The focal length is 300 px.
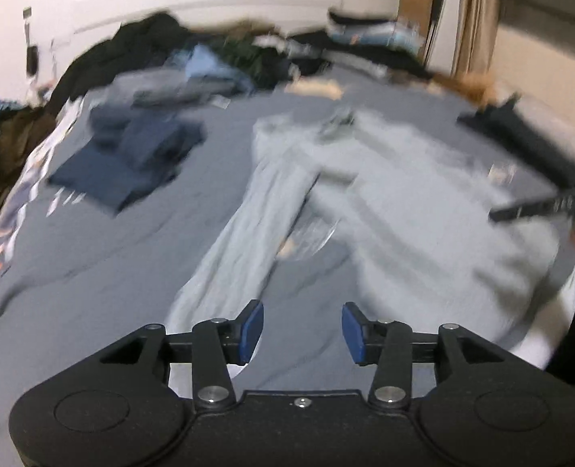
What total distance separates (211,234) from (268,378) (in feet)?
0.67

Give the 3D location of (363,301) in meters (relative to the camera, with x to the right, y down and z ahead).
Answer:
(0.085, 0.076, 0.324)

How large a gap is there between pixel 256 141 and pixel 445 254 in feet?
1.25

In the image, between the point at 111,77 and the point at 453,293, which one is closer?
the point at 453,293

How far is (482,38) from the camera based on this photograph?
49.58 inches

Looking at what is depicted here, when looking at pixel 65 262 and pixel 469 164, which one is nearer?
pixel 65 262

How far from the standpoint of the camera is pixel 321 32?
4.439 ft

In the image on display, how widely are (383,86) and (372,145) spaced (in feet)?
1.88

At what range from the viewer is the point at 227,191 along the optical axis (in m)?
0.46

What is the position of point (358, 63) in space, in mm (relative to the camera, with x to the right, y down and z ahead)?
(305, -751, 1154)

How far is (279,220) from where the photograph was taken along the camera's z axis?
0.41m

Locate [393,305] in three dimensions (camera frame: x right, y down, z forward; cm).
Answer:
(12.0, 8.1, 32.1)

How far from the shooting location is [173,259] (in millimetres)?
356

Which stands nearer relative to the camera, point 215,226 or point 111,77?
point 215,226

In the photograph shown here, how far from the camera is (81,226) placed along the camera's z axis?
0.39 metres

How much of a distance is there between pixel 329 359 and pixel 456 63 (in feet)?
6.87

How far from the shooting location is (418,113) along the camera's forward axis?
803mm

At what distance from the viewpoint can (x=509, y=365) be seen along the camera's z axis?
0.06 m

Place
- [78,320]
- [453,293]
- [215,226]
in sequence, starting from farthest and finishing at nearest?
[215,226] > [453,293] > [78,320]

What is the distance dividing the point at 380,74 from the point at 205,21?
105.7 centimetres

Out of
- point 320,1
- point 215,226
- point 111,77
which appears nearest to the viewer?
point 215,226

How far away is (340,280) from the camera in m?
0.34

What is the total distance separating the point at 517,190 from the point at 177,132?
0.73 meters
